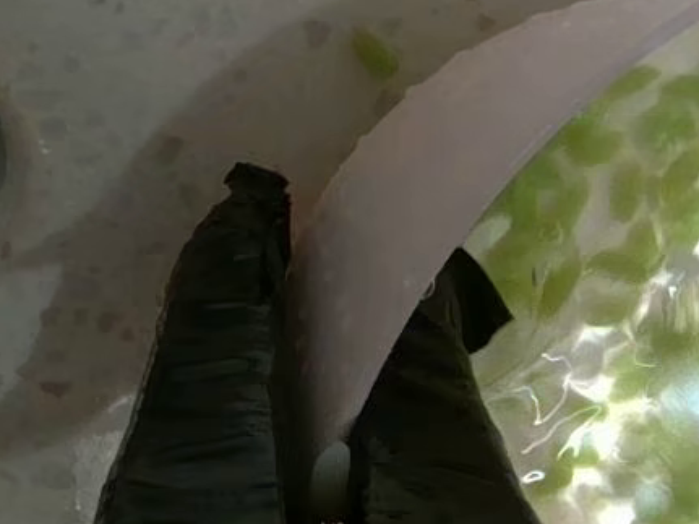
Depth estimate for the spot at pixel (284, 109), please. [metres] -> It's about 0.158 metres away.
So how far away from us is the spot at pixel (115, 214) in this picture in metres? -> 0.150 metres or so.
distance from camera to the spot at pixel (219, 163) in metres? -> Roughly 0.155 metres from the viewpoint.
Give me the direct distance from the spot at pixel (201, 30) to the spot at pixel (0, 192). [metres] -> approx 0.036 metres
